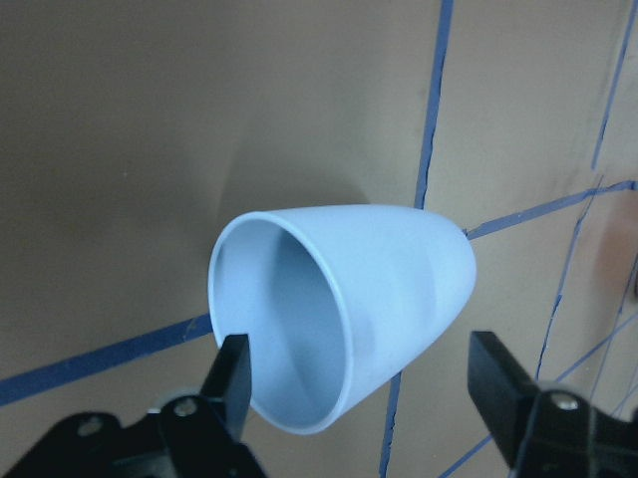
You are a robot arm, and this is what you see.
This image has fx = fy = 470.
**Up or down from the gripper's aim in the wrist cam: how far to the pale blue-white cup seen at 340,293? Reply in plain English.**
Looking through the wrist camera, the vertical separation between the gripper's forward line and the pale blue-white cup seen at 340,293 is 2.7cm up.

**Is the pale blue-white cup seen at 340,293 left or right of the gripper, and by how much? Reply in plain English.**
The arm's lateral step to align the jaws with the pale blue-white cup seen at 340,293 is 0.7cm to the left.

